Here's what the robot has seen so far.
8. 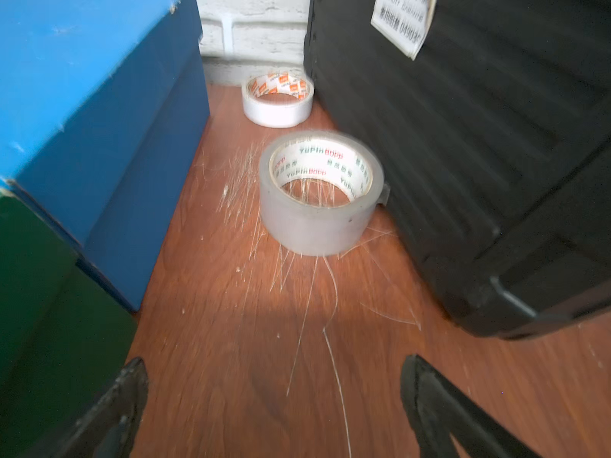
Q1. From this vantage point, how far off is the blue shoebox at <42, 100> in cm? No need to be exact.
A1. 10 cm

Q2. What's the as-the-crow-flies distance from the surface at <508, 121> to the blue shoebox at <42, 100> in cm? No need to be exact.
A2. 20 cm

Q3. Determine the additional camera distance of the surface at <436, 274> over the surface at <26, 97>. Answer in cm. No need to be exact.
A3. 8 cm

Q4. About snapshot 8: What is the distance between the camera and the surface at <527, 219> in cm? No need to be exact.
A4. 12 cm

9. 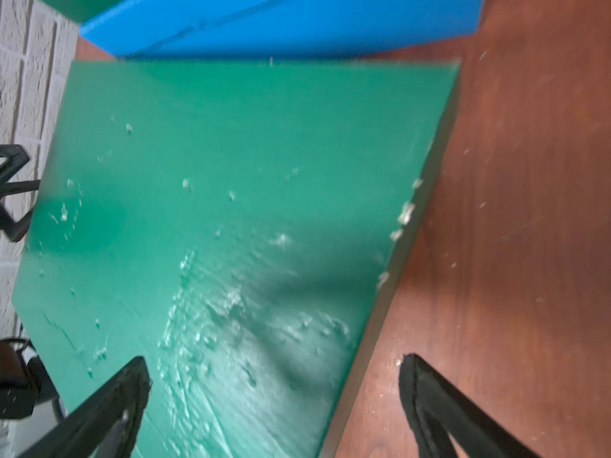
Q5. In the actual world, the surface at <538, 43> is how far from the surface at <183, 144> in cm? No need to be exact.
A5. 23 cm

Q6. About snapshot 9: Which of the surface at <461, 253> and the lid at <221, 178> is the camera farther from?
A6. the surface at <461, 253>

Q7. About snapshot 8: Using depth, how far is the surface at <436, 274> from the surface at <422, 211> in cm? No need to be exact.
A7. 4 cm

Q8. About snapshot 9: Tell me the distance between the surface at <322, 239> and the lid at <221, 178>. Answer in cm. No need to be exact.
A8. 6 cm

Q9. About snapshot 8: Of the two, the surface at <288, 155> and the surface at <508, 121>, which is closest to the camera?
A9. the surface at <508, 121>

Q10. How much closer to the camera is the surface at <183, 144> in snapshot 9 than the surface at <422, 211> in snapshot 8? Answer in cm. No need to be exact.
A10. 4 cm

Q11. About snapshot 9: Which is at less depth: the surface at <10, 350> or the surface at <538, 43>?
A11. the surface at <538, 43>

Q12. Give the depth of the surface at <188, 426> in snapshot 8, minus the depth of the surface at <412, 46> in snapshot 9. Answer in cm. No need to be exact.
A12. -7 cm

